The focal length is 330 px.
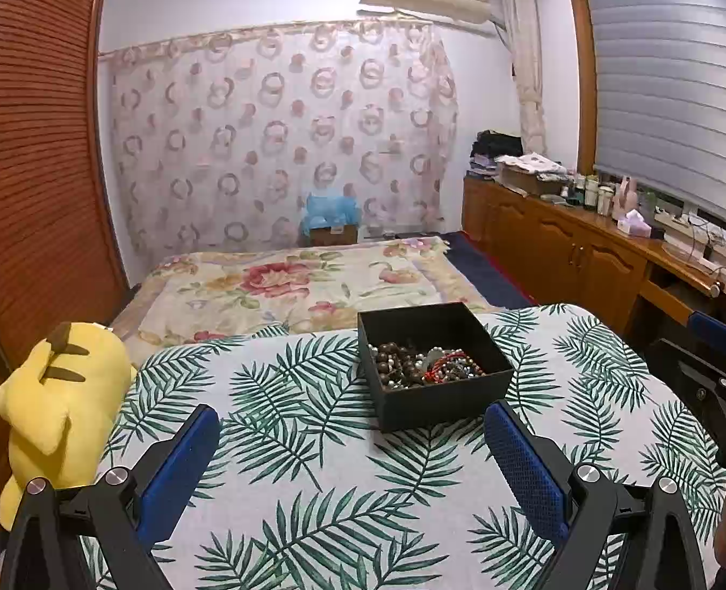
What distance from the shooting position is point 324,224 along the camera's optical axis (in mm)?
2027

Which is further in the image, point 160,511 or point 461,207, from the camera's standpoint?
point 461,207

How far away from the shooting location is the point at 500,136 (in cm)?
192.0

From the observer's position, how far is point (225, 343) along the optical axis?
39.9 cm

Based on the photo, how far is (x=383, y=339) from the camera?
38.0 centimetres

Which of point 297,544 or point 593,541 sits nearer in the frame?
point 593,541

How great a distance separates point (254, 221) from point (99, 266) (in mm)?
1211

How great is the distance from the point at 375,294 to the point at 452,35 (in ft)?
6.54

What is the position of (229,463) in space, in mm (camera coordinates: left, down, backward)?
(119, 149, -249)

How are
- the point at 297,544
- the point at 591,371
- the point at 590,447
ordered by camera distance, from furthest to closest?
the point at 591,371 > the point at 590,447 > the point at 297,544

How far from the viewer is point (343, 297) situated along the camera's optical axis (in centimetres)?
111.1

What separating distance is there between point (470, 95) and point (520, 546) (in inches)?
97.45

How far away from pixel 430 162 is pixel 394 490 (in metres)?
2.19

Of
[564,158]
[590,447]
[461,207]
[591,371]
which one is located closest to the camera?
[590,447]

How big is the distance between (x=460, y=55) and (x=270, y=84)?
1302 millimetres

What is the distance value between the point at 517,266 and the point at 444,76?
1.36 m

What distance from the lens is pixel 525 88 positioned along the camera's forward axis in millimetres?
1683

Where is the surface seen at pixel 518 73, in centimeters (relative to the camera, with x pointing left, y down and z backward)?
(-105.0, -150.4, -167.7)

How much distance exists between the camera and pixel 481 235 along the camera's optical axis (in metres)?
2.16

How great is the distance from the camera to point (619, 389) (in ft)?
1.01

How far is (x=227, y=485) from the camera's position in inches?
9.00

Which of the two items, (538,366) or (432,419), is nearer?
(432,419)

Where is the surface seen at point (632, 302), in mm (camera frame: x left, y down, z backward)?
(-1108, 13, -1026)
